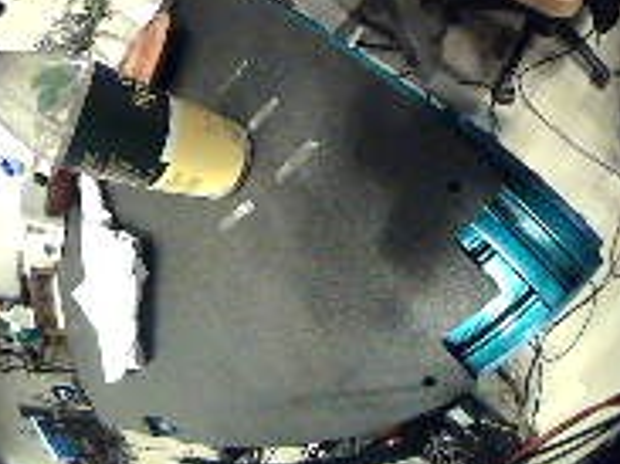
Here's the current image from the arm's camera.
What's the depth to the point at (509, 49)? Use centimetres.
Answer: Approx. 62.3 centimetres.
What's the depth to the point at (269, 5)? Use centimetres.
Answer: Approx. 21.4 centimetres.
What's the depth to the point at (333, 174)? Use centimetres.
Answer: Approx. 18.7 centimetres.
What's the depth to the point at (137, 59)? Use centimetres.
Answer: Approx. 34.4 centimetres.
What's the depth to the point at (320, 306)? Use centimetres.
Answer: Approx. 19.8 centimetres.
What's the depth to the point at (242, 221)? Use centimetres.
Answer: Approx. 23.6 centimetres.
